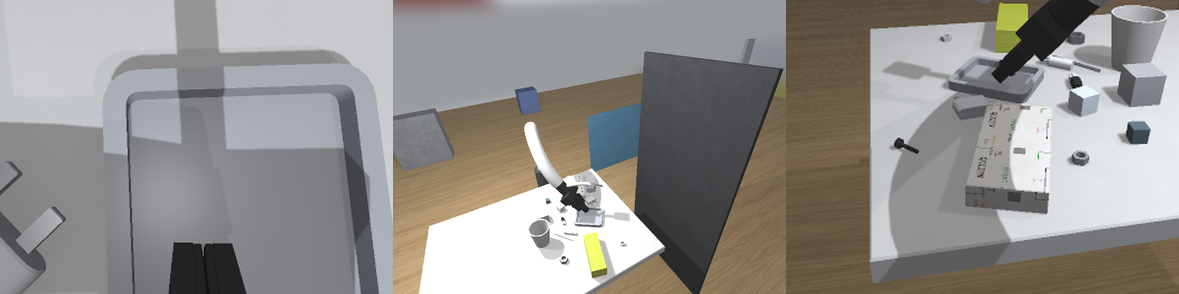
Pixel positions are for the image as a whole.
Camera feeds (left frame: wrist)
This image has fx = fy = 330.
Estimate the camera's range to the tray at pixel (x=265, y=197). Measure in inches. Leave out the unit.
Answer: 4.8
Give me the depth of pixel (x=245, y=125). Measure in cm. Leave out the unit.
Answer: 12.6
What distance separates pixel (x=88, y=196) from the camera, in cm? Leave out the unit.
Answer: 11.7
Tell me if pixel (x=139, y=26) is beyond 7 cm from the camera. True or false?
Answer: true
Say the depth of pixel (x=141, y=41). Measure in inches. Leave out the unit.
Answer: 5.1
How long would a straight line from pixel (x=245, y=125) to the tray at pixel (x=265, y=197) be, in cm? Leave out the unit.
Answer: 2.8
